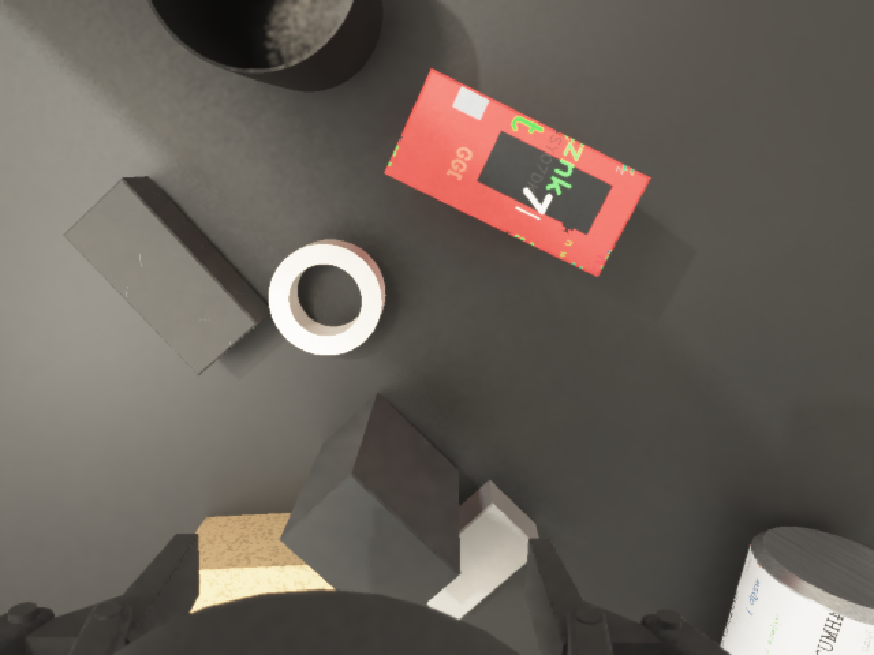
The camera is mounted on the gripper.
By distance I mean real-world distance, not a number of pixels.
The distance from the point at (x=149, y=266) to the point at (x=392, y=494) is 140 millimeters.
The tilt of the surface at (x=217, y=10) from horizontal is 88°.
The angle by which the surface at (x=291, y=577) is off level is 0°.
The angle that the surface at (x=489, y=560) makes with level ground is 0°.
